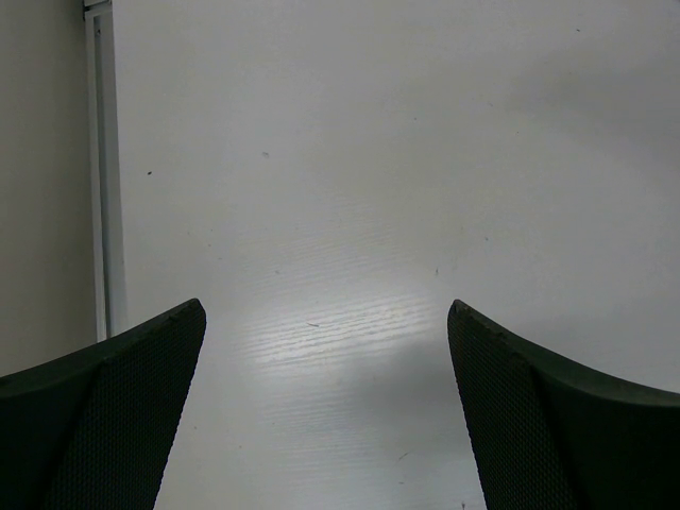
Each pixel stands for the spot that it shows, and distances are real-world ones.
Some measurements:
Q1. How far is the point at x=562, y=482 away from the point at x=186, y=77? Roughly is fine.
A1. I'd say 0.47 metres.

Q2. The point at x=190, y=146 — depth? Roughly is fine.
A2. It's roughly 0.41 metres from the lens.

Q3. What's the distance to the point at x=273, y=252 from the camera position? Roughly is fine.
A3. I'd estimate 0.38 metres.

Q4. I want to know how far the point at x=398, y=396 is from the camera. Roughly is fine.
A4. Around 0.34 metres.

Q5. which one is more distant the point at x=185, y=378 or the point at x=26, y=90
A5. The farther one is the point at x=26, y=90.

